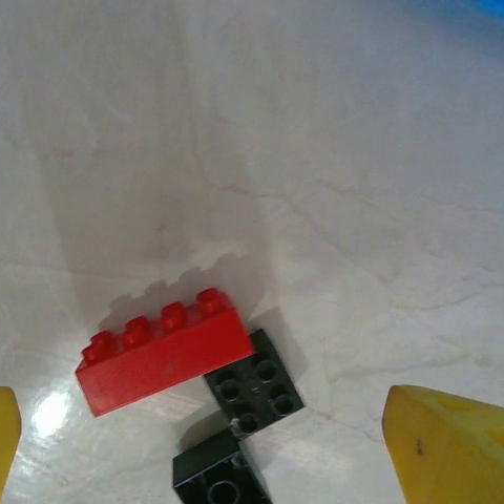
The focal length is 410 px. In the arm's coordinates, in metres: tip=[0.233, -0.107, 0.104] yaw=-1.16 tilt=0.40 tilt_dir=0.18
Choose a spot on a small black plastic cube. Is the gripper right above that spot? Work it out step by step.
Small black plastic cube: at (255, 393)
Going straight down, the gripper lands at: (183, 340)
Error right in the image ~ 0.029 m
Error up in the image ~ -0.026 m
Image right, in the arm's axes = (cos(yaw), sin(yaw)) = (cos(-1.16), sin(-1.16)) = (0.399, -0.917)
Image up, in the arm's axes = (-sin(yaw), cos(yaw)) = (0.917, 0.399)
Move = error right * image right + error up * image up = 0.029 * (0.399, -0.917) + (-0.026) * (0.917, 0.399) = (-0.012, -0.037) m
Goal = tip + move = (0.233, -0.107) + (-0.012, -0.037) = (0.221, -0.144) m
Distance to move = sqrt((-0.012)**2 + (-0.037)**2) = 0.039 m
Lined up (within 0.02 m)? 0.039 >= 0.02, so no
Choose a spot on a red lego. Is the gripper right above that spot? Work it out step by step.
Red lego: at (196, 338)
Going straight down, the gripper lands at: (183, 340)
Error right in the image ~ 0.005 m
Error up in the image ~ 0.001 m
Image right, in the arm's axes = (cos(yaw), sin(yaw)) = (cos(-1.16), sin(-1.16)) = (0.399, -0.917)
Image up, in the arm's axes = (-sin(yaw), cos(yaw)) = (0.917, 0.399)
Move = error right * image right + error up * image up = 0.005 * (0.399, -0.917) + 0.001 * (0.917, 0.399) = (0.003, -0.004) m
Goal = tip + move = (0.233, -0.107) + (0.003, -0.004) = (0.236, -0.111) m
Distance to move = sqrt(0.003**2 + (-0.004)**2) = 0.005 m
Lined up (within 0.02 m)? 0.005 < 0.02, so yes
